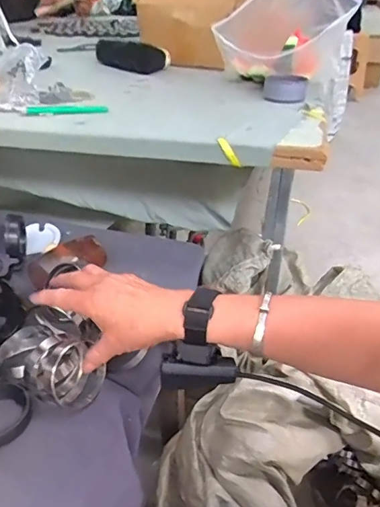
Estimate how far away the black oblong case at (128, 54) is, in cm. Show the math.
Opposite edges: (95, 48), (169, 64)
Physical size ≈ 16.3 cm
Apparent size = √((169 - 95)² + (64 - 48)²) = 76 px
Focal length ≈ 450 px
Depth = focal length × physical size / apparent size = 450 × 16.3 / 76 = 96.5 cm
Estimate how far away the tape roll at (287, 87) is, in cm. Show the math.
Opposite edges: (262, 87), (306, 89)
Physical size ≈ 7.0 cm
Apparent size = √((306 - 262)² + (89 - 87)²) = 44 px
Depth = focal length × physical size / apparent size = 450 × 7.0 / 44 = 71.6 cm
